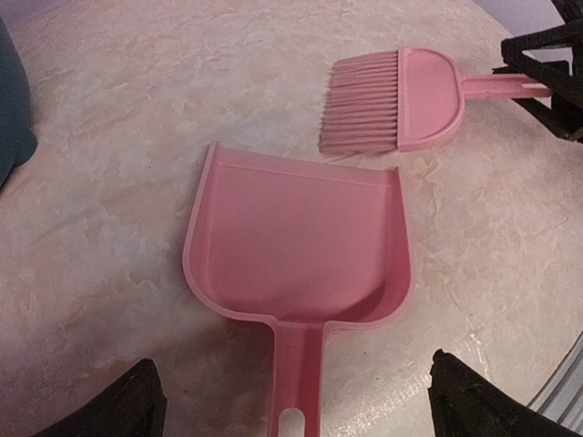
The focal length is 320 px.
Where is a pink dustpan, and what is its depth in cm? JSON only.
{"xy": [296, 248], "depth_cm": 21.4}
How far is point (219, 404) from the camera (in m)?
0.169
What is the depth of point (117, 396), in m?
0.067
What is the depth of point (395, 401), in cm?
17.8
